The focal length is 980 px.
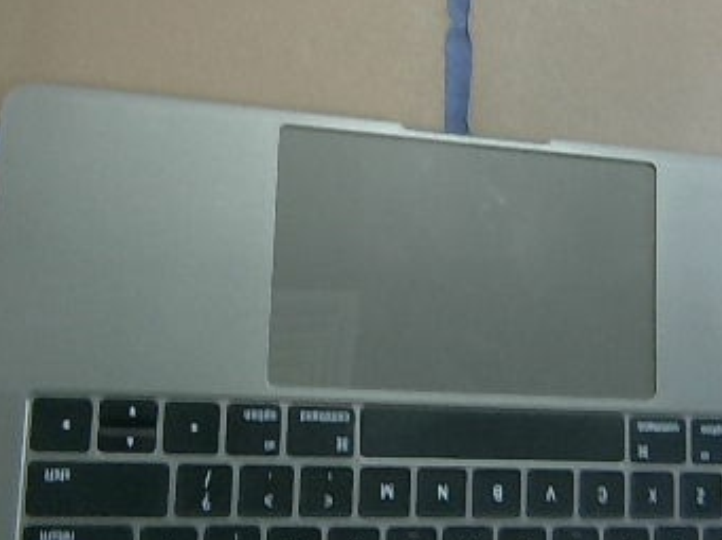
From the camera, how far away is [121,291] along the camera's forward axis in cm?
30.6

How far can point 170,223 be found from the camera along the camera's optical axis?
312 millimetres

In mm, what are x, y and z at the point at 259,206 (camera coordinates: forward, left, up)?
(319, 33, 20)

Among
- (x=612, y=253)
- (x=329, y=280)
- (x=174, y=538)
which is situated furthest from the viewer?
(x=612, y=253)

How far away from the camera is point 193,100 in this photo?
0.33 meters

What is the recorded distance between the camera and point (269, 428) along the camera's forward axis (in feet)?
1.02

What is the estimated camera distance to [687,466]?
34.1cm

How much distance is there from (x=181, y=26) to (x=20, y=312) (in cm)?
10.7

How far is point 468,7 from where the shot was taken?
0.35 meters

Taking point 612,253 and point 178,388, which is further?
point 612,253

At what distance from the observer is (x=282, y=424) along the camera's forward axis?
313 mm

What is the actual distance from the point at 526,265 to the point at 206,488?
129 mm

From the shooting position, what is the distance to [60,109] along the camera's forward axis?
30.8 centimetres

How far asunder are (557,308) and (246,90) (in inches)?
5.08

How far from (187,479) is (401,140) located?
0.427 ft

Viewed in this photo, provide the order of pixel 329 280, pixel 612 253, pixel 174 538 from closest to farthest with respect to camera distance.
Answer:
pixel 174 538, pixel 329 280, pixel 612 253

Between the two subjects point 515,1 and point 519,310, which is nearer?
point 519,310

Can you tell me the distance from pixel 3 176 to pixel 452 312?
5.79 inches

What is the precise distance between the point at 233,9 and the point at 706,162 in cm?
17.7

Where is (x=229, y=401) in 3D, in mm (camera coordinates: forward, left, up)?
(310, 41, -41)

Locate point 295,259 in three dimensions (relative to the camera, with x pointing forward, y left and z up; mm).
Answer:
(319, 21, 3)

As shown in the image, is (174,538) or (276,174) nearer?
(174,538)

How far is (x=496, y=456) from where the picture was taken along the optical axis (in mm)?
326
